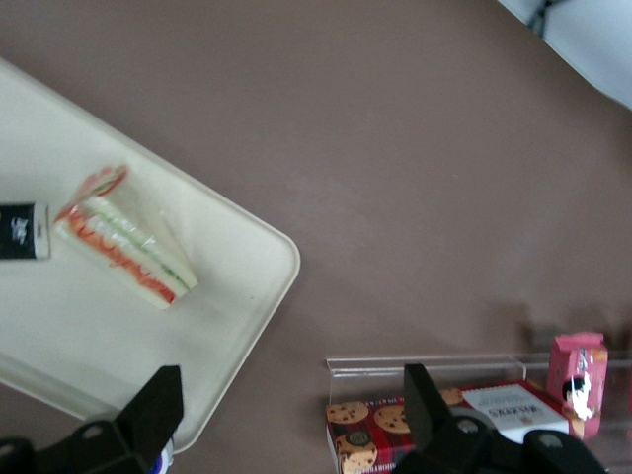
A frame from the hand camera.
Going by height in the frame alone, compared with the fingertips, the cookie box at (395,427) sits lower.
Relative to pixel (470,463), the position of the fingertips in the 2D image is higher.
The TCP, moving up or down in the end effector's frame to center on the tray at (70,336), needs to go 3.1 in down.
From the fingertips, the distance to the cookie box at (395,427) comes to 10.0 in.
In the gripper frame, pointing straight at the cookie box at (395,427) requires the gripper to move down.
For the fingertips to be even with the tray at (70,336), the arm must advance 8.8 in.
